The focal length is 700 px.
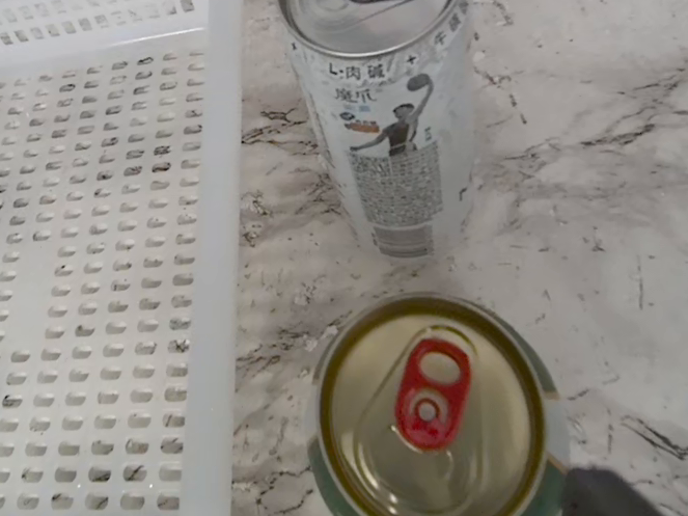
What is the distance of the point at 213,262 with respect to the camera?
8.35 inches

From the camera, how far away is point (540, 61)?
13.51 inches

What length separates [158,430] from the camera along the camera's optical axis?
299 millimetres

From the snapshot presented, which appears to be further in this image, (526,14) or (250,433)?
(526,14)

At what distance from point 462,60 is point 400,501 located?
11.2 cm

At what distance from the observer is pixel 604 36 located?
34.3cm

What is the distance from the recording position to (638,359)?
29.4 cm

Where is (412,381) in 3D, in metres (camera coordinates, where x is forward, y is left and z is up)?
(0.184, -0.015, -0.026)

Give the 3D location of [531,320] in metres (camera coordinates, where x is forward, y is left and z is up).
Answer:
(0.303, -0.072, -0.020)

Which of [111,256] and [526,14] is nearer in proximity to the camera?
[111,256]

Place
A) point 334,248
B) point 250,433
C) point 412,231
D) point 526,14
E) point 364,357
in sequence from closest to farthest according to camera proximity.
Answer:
point 364,357, point 412,231, point 250,433, point 334,248, point 526,14

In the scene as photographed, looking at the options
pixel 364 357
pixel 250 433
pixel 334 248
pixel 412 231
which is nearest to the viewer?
pixel 364 357

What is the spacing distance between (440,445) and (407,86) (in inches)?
3.39

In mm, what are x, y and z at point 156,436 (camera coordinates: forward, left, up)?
(298, 80, -67)

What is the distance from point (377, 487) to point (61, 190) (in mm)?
242

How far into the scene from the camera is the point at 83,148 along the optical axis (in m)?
0.36

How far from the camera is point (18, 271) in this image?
335 millimetres

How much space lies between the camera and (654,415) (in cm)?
28.7

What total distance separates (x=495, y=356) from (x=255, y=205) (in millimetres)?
175

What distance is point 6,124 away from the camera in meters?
0.37

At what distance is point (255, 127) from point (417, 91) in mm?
167

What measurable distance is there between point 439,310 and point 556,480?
43 mm

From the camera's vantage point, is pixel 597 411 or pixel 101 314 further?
pixel 101 314
